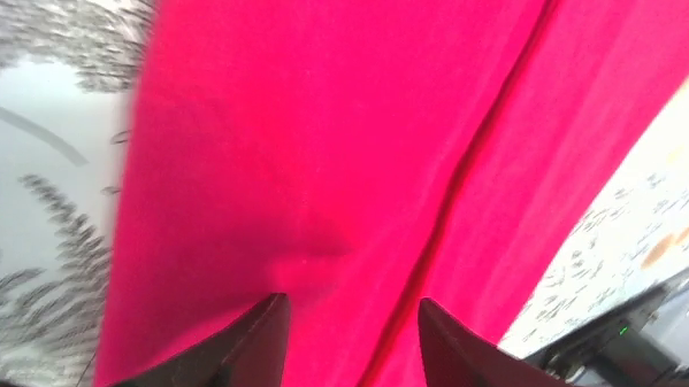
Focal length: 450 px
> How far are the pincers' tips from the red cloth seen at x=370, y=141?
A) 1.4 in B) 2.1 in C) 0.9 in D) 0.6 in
B) 2.1 in
